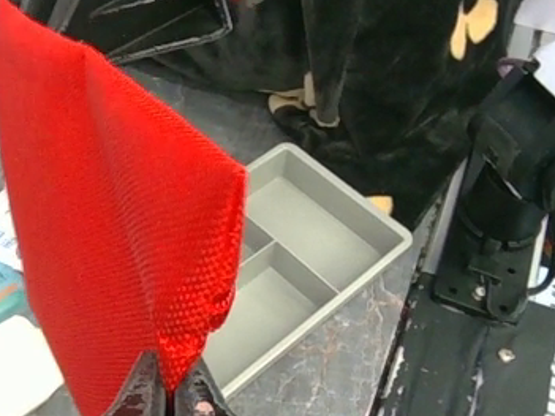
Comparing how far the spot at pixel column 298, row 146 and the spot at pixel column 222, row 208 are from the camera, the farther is the spot at pixel column 298, row 146.
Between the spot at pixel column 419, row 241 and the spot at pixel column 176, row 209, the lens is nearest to the spot at pixel column 176, row 209.
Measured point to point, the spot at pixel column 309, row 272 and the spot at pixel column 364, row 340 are 7 centimeters apart.
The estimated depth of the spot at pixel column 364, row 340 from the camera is 53 centimeters.
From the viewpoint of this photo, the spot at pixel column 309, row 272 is 54 centimeters away.
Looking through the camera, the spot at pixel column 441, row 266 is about 58 centimeters away.
